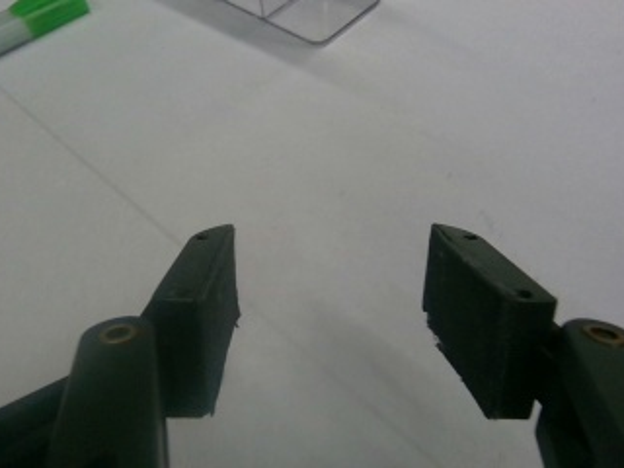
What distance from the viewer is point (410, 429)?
0.134 metres

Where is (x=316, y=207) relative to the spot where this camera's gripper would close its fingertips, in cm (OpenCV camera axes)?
(-0.2, -1.7, 6.7)

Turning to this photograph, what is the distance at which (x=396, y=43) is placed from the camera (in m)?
0.232

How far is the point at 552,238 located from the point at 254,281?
116 mm

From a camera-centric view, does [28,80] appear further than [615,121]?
Yes

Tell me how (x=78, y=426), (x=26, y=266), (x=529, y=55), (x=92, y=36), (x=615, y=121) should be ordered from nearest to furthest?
(x=78, y=426), (x=26, y=266), (x=615, y=121), (x=529, y=55), (x=92, y=36)

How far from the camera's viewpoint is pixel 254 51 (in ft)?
0.771

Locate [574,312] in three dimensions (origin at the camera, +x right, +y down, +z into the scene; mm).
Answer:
(92, 28, 151)

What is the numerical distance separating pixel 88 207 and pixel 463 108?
179 millimetres

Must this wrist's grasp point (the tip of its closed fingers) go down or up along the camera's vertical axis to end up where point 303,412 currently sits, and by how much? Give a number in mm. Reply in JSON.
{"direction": "down", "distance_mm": 52}

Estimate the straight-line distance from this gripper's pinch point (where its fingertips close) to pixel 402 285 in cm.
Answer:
5.7

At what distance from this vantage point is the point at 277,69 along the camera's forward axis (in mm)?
226

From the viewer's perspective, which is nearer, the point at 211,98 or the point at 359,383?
the point at 359,383

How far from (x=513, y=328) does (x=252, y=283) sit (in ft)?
0.351

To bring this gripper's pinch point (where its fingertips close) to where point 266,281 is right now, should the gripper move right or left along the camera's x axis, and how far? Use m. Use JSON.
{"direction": "left", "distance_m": 0.022}

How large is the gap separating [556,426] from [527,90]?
18.3 centimetres

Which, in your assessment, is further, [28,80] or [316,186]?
[28,80]

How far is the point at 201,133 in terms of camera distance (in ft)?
0.673

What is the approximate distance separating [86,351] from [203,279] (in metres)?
0.022

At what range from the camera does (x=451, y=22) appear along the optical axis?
23.9 centimetres

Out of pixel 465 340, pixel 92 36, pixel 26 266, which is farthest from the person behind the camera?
pixel 92 36

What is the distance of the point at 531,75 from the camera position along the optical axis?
0.213m

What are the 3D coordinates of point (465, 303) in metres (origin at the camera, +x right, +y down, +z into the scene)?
(0.030, 0.014, 0.085)

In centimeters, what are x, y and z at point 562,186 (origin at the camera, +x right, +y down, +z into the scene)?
(10.3, -2.0, 17.9)

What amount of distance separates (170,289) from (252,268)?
0.094 m

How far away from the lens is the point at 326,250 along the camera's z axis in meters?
0.168

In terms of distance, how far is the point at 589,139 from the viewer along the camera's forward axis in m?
0.190
